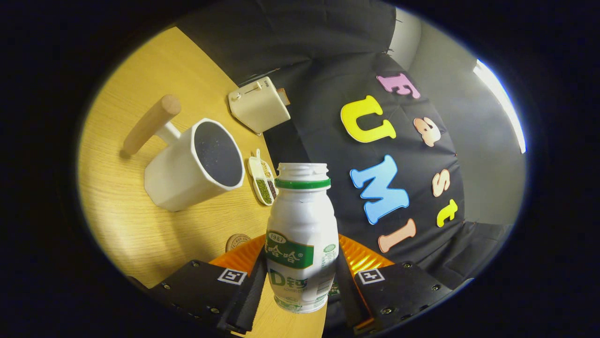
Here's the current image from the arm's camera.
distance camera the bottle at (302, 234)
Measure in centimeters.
Around 9.0 centimeters
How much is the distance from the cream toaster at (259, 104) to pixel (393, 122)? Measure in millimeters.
Around 679 millimeters
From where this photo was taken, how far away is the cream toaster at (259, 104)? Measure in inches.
Around 16.4 inches
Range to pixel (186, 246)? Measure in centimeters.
Around 12.4 centimeters
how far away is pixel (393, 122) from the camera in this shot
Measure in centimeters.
Around 67.5 centimeters
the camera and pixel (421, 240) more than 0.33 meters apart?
Yes
